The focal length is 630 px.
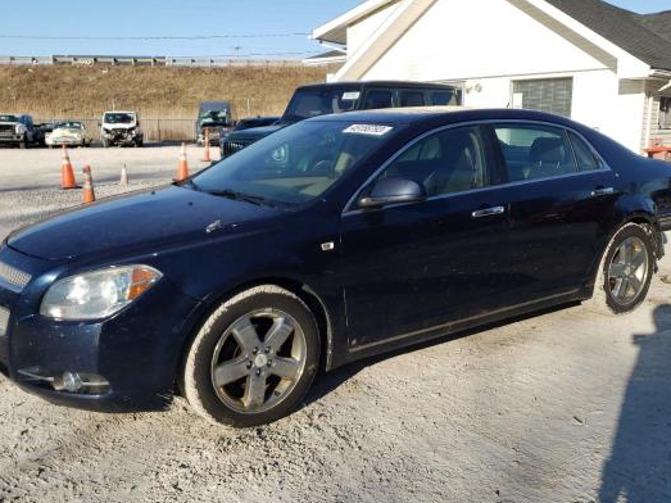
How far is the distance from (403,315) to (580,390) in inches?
45.5

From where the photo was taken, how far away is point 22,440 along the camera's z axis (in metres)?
3.17

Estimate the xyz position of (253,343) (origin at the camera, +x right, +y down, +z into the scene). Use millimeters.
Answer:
(-421, 469, 3208)

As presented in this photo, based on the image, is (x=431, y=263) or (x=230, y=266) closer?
(x=230, y=266)

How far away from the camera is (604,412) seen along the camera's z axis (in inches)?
138

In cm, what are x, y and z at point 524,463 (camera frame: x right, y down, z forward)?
(90, 101, 300)

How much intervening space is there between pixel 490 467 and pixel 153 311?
5.75 ft

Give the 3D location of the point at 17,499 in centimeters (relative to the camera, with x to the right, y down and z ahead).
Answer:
(-138, 108, 271)

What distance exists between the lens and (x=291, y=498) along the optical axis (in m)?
2.73

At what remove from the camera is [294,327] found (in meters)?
3.33

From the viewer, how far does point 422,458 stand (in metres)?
3.05

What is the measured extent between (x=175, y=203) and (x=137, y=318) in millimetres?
1064

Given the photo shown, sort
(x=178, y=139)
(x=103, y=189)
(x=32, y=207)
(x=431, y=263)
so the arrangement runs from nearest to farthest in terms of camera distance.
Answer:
(x=431, y=263), (x=32, y=207), (x=103, y=189), (x=178, y=139)

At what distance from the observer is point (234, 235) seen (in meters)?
3.20

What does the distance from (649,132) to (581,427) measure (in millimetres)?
13313

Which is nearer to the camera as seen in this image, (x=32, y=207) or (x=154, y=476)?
(x=154, y=476)

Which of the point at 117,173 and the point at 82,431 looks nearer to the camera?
the point at 82,431

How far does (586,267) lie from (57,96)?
6083 centimetres

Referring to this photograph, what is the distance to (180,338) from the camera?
9.87 feet

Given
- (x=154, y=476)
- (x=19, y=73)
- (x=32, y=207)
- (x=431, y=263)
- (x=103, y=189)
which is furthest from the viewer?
(x=19, y=73)

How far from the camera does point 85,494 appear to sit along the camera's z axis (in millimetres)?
2753

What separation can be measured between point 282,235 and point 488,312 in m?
1.64

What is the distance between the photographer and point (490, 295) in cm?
415
